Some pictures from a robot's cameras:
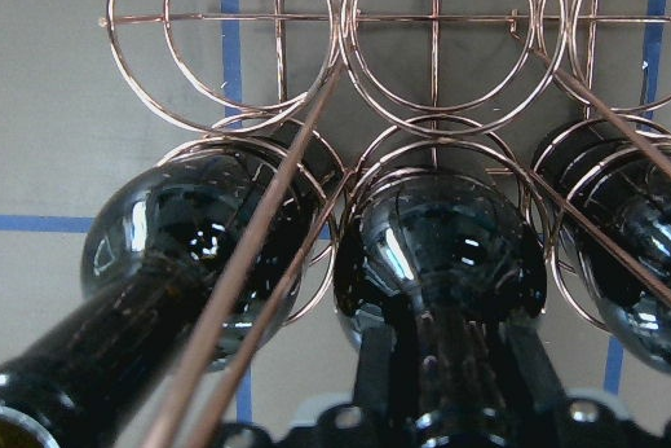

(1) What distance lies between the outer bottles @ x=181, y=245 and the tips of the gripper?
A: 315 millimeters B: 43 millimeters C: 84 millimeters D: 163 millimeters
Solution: C
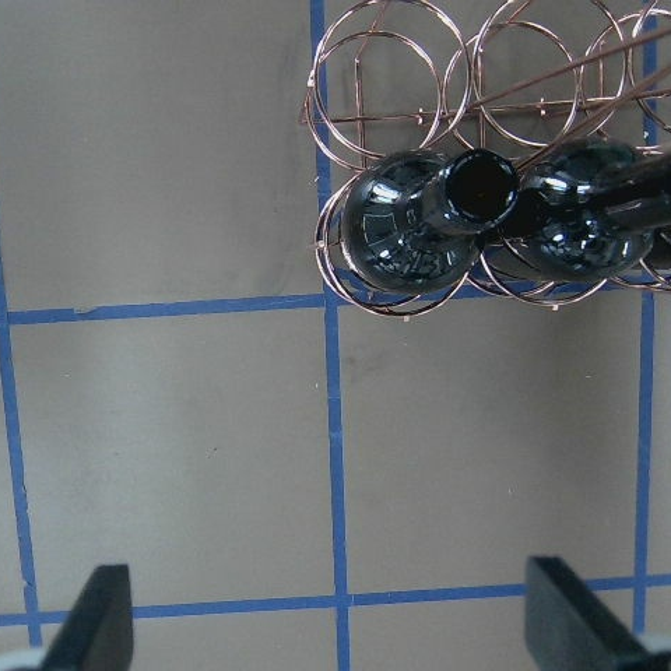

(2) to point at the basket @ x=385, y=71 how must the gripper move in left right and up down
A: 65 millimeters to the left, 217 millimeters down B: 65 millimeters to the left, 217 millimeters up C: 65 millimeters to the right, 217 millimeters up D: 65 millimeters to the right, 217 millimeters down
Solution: C
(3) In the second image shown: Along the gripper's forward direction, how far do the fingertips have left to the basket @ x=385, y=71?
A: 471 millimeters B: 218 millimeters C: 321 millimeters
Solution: C
